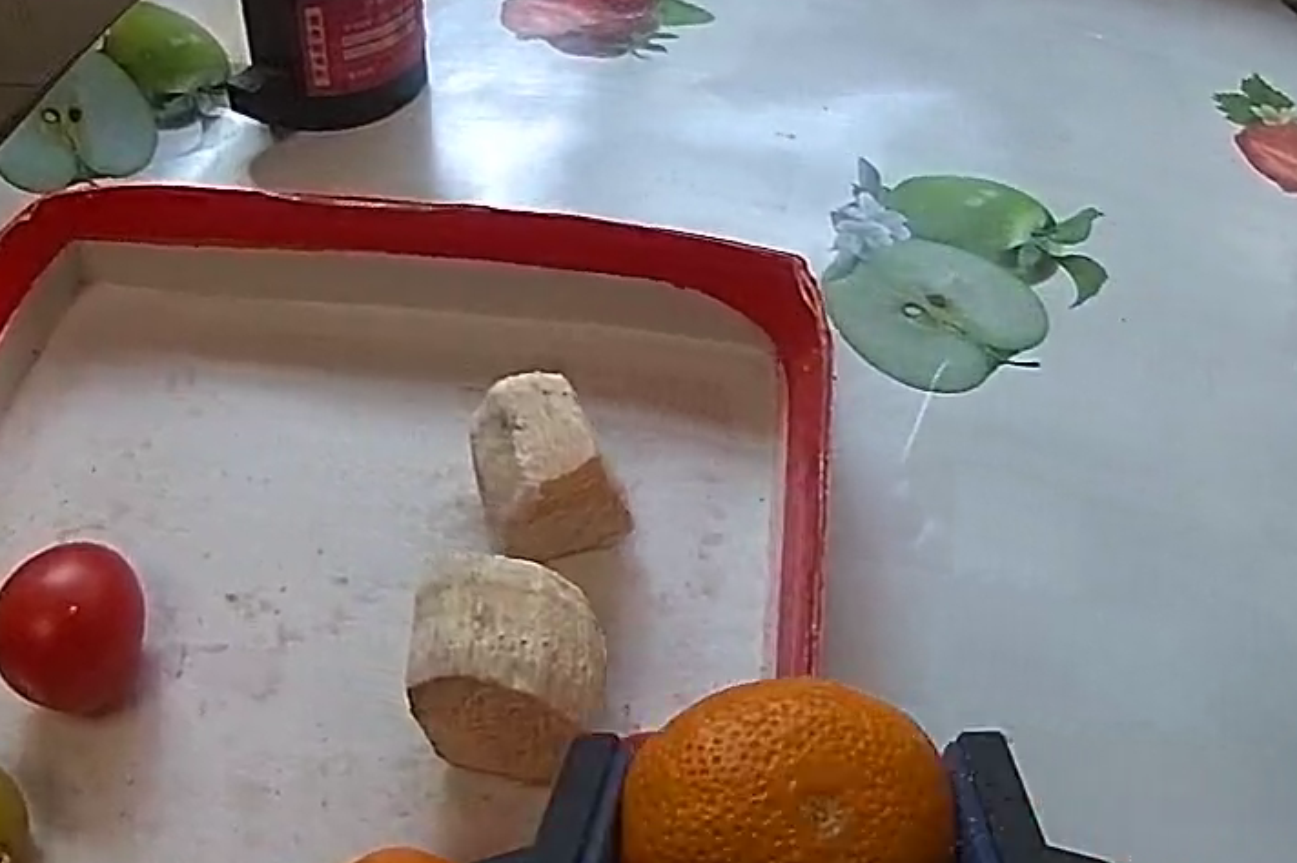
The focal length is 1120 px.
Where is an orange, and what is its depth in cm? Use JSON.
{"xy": [784, 822], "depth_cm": 10.1}
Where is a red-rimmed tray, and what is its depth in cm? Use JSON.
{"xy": [146, 370], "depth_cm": 24.2}
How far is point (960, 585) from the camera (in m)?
0.238
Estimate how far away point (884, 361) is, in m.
0.279
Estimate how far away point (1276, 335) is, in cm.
30.5
